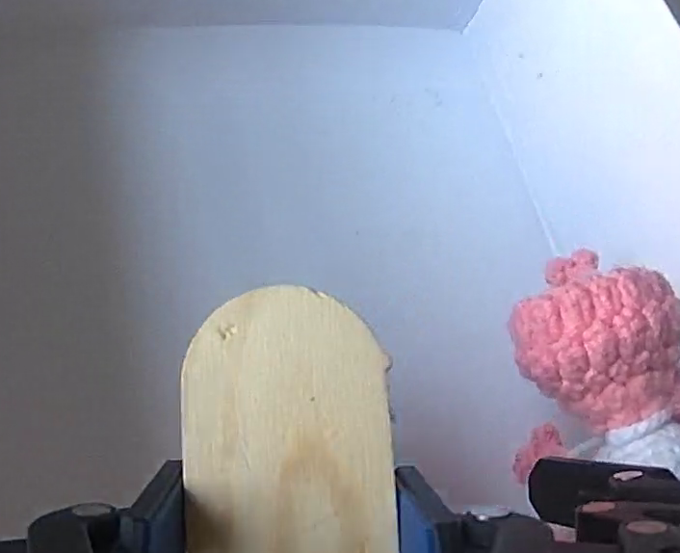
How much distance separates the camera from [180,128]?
27.9 cm

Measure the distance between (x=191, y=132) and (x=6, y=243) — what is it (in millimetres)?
86

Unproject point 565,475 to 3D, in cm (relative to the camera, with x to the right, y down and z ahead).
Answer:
(5.7, 4.9, 16.7)

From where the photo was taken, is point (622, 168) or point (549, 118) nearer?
point (622, 168)

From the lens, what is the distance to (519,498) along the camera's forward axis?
25.4 cm

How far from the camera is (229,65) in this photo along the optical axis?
0.299 meters

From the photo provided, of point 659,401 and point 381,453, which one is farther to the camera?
point 659,401

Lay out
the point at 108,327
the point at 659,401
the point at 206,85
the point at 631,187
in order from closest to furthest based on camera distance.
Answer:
the point at 659,401 < the point at 108,327 < the point at 631,187 < the point at 206,85

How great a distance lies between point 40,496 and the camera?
0.209 m

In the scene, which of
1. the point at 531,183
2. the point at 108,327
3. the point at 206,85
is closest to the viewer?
the point at 108,327

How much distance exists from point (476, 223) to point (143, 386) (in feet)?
0.508

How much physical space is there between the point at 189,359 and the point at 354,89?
0.205 meters

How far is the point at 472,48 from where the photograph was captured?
0.346 m

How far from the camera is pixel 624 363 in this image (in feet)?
0.610

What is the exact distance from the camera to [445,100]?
327 millimetres

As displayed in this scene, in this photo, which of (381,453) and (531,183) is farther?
(531,183)

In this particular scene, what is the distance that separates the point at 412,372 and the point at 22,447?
0.142 metres

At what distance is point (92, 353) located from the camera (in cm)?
23.4

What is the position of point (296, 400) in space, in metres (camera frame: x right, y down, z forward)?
(-0.008, 0.024, 0.137)

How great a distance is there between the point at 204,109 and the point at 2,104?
0.276 ft

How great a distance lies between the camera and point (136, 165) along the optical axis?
0.877 feet

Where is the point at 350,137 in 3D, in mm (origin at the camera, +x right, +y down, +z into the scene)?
(5, -59, 302)

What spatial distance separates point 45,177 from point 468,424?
0.185 meters
